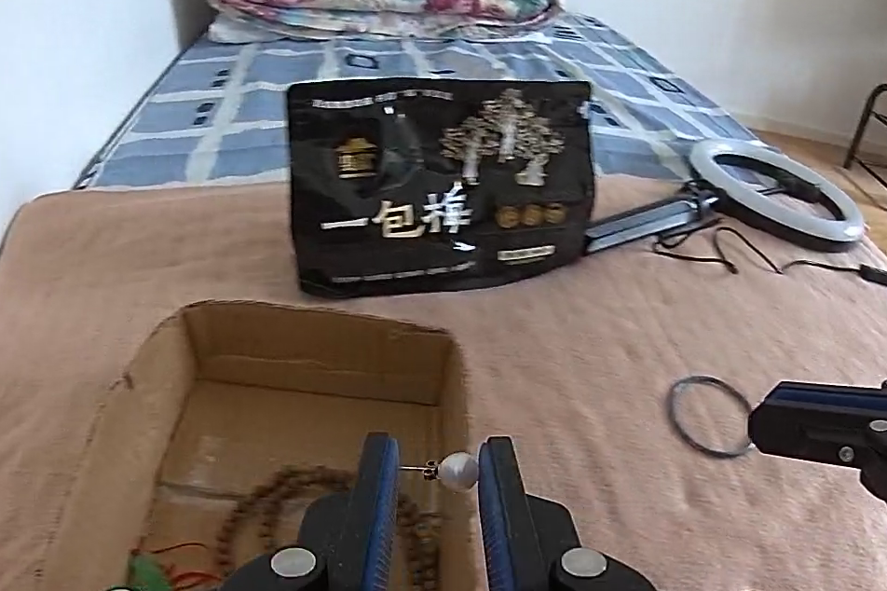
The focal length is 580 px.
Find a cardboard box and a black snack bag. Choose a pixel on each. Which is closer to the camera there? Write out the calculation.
Cardboard box: pixel (237, 393), depth ≈ 33.3 cm
Black snack bag: pixel (418, 183), depth ≈ 40.3 cm
Compare the depths: 33.3 < 40.3
Closer to the camera: cardboard box
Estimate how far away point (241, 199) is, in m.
0.498
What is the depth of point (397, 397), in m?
0.342
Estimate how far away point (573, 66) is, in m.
0.989
